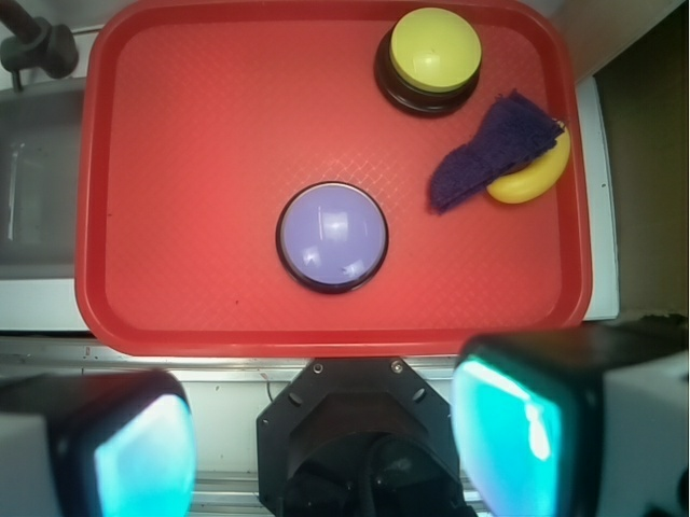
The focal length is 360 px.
<question>Taking depth into account, what's the distance between the button at (331, 235) and the tray at (195, 130)?</question>
<answer>14.8 cm.</answer>
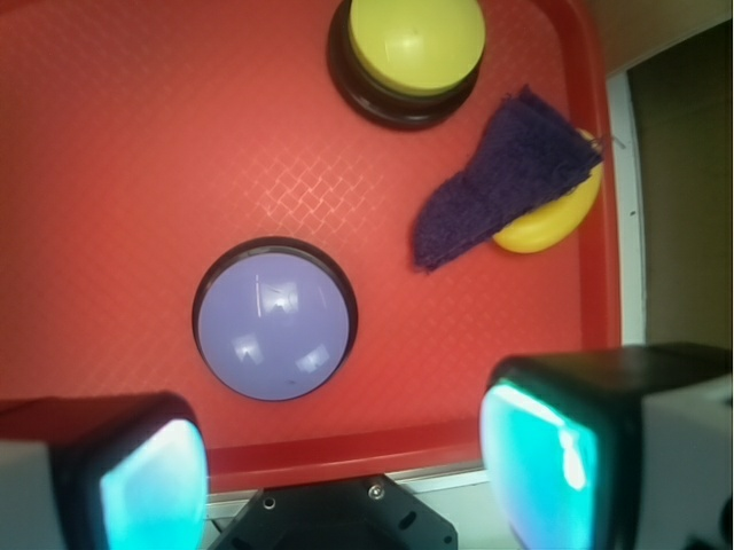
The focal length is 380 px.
<question>Taking depth into account, what's the distance between the tray at (116, 172) and the purple button at (273, 327)?</question>
<answer>12.0 cm.</answer>
